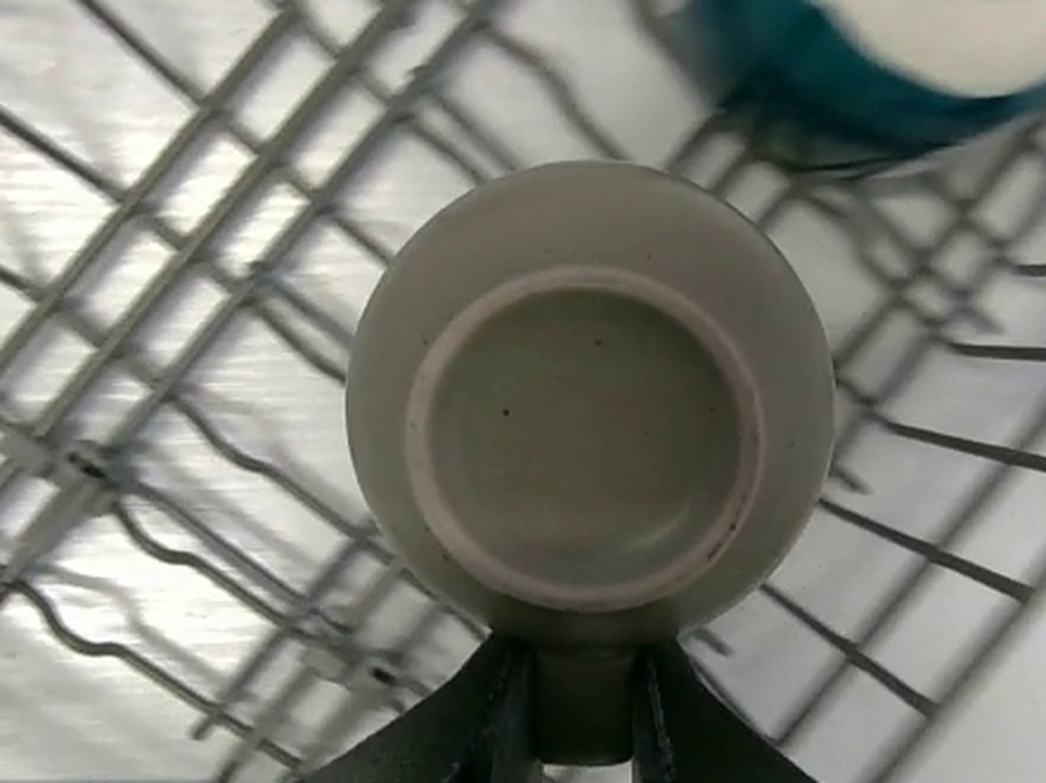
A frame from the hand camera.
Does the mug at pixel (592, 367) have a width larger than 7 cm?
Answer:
nope
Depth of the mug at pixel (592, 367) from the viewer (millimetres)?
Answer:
96 mm
